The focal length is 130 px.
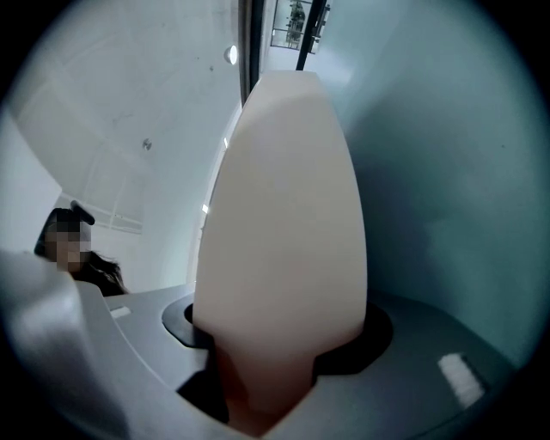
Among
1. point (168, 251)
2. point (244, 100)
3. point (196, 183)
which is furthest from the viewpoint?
point (196, 183)

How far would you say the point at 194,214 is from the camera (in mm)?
2289

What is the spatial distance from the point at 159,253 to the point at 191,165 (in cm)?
185.9

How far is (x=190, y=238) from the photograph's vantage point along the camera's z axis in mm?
2194

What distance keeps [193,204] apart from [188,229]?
0.514 m

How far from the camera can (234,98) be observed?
292.0 cm

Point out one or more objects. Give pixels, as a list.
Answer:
- folder [283, 224]

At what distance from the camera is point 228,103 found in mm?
2813

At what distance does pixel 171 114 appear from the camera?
1791 millimetres

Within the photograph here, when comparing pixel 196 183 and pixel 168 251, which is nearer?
pixel 168 251

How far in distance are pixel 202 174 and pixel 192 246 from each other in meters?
1.464

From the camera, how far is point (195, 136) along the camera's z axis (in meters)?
2.378

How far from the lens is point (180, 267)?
2003 mm

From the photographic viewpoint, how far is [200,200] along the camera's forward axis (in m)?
2.365

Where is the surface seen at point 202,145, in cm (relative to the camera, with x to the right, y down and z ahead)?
(-162.3, -154.7, 245.1)

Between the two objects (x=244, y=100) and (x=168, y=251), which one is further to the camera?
(x=168, y=251)

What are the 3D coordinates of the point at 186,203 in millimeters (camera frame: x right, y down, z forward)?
(-1758, -237, 2247)

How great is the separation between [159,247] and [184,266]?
0.618 m
